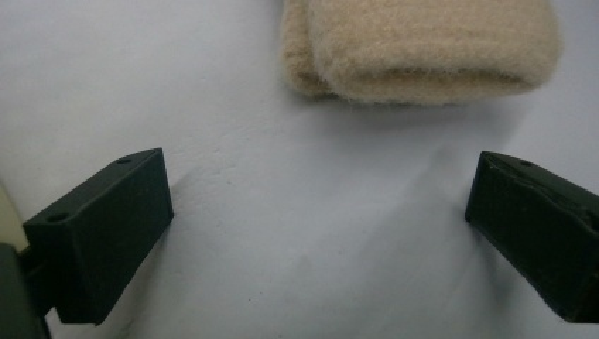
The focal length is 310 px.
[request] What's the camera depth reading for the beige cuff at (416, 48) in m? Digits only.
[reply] 0.080
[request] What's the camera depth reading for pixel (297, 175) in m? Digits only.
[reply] 0.102
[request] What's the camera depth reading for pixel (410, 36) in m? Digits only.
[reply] 0.081
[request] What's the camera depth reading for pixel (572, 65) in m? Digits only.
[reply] 0.126
